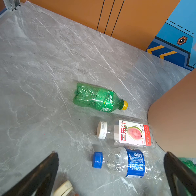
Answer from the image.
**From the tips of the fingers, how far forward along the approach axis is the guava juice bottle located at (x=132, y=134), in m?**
0.147 metres

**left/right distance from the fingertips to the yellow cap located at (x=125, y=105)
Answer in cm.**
Right by 4.6 centimetres

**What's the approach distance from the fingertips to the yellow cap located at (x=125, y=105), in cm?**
22.9 centimetres

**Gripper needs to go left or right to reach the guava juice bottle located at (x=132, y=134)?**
Right

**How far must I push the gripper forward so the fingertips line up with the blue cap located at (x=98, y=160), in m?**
0.091 metres

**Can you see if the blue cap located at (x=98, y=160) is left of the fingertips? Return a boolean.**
True

